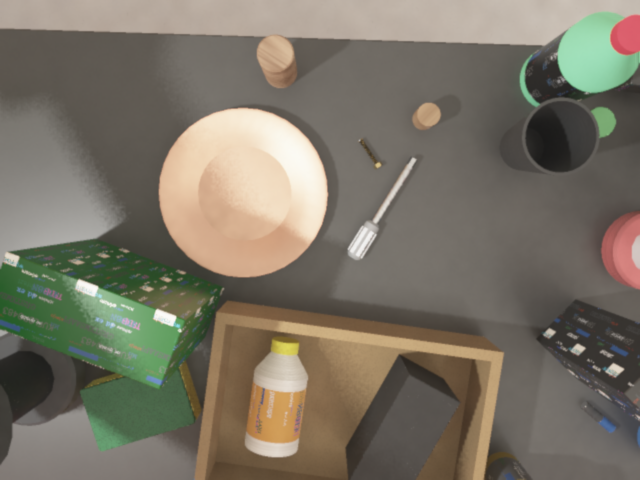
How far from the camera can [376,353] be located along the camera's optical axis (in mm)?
706

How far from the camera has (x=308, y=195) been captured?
0.687 meters

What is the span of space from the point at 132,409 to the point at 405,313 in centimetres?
32.4

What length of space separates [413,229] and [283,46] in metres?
0.249

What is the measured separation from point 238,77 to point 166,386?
0.354 m

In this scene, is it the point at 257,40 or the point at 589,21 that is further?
the point at 257,40

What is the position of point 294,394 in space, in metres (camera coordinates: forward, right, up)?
(0.655, -0.027, -0.165)

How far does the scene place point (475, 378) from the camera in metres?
0.683

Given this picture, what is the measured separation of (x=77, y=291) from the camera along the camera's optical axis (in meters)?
0.504

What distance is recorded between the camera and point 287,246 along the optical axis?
2.260 ft

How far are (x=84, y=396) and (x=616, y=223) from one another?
62.2 cm

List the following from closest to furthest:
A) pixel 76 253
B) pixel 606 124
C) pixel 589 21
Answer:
pixel 589 21, pixel 76 253, pixel 606 124

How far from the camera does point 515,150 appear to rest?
0.619 metres

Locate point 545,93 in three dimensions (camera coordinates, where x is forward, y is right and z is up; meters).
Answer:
(0.641, 0.236, 0.154)

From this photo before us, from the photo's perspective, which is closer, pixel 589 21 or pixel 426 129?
pixel 589 21

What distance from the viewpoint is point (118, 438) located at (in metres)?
0.676

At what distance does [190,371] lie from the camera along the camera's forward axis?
71.1 cm
